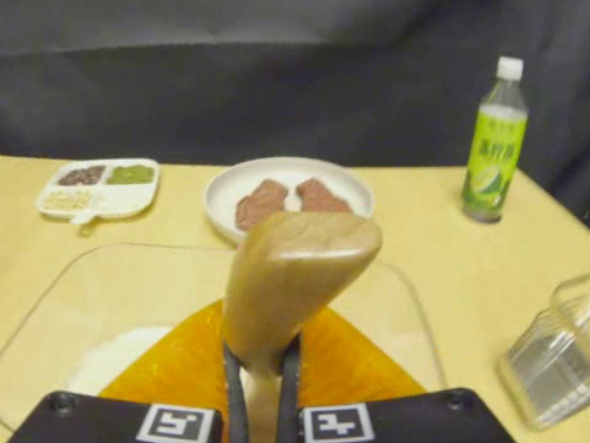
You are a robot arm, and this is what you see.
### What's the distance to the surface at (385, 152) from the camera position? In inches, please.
29.0

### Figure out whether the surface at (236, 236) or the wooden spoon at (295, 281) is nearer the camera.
wooden spoon at (295, 281)

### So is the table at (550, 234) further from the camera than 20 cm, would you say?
Yes.

